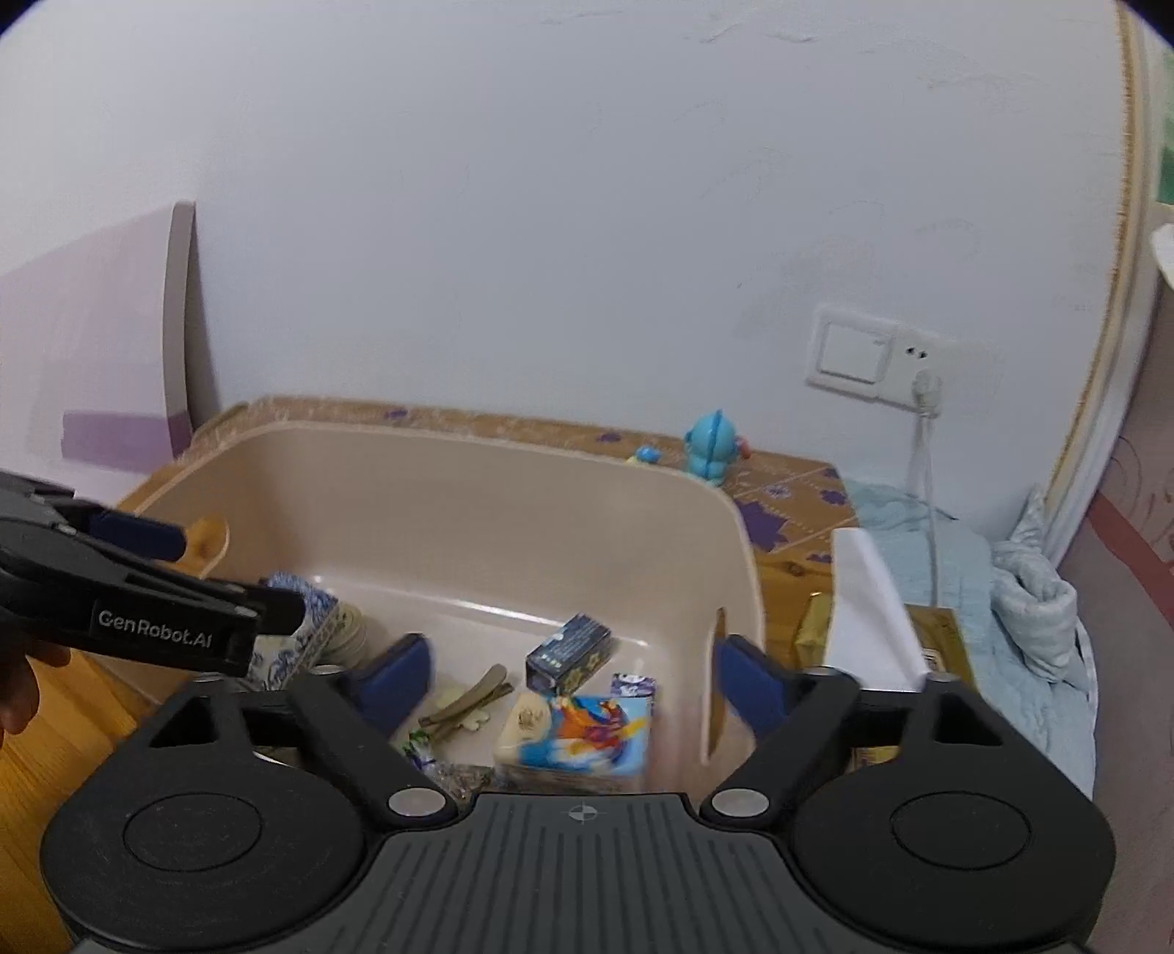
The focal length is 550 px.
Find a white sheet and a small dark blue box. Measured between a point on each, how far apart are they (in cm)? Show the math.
White sheet: pixel (874, 610), depth ≈ 25.9 cm
Small dark blue box: pixel (569, 654), depth ≈ 29.2 cm
Gap across the image ≈ 16.3 cm
Depth gap = 29.2 - 25.9 = 3.3 cm
Distance = sqrt(gap across the image^2 + depth gap^2) = sqrt(16.3^2 + 3.3^2) = 16.6 cm
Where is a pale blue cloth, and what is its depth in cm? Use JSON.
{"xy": [954, 558], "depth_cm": 45.4}
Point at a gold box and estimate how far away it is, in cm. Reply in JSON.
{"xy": [932, 646], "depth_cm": 23.9}
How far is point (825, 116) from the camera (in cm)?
39.6
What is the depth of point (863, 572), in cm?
26.7
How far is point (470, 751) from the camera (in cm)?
25.9
